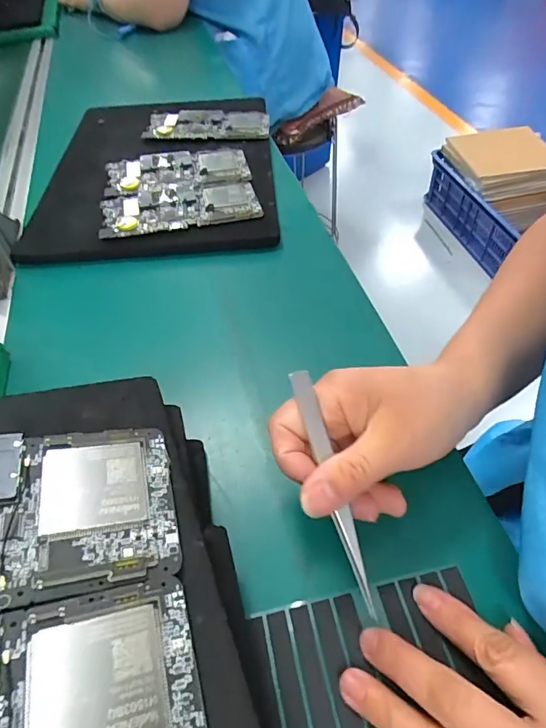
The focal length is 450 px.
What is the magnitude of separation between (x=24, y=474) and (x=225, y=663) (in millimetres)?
112

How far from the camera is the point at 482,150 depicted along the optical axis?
147.8cm

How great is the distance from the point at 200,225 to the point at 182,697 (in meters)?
0.369

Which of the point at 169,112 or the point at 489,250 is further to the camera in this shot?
the point at 489,250

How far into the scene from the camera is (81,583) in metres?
0.170

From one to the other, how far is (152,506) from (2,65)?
36.72 inches

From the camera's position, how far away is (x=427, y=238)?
151.4 cm

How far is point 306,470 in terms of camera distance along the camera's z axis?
0.747 ft

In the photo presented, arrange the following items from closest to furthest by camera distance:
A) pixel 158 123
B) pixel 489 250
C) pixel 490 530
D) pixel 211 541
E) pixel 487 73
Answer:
pixel 211 541 → pixel 490 530 → pixel 158 123 → pixel 489 250 → pixel 487 73

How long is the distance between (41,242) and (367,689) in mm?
422

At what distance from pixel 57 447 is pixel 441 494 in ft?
0.700

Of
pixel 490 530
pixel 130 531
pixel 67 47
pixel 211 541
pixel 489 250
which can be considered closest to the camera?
pixel 130 531

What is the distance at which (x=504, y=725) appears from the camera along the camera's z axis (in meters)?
0.173

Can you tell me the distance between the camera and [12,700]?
14.2 centimetres

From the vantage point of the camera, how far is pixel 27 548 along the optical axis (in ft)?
0.570

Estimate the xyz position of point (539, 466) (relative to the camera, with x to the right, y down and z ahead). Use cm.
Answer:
(13.6, 5.3, 22.9)

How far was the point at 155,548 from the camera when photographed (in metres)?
0.186

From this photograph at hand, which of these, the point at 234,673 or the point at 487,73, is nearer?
the point at 234,673

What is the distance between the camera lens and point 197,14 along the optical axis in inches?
33.31

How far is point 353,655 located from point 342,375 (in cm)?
13.8

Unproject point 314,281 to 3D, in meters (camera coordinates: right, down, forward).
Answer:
(0.044, -0.087, 0.475)

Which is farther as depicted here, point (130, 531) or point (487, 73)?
point (487, 73)

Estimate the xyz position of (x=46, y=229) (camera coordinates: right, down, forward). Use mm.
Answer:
(-216, -128, 429)
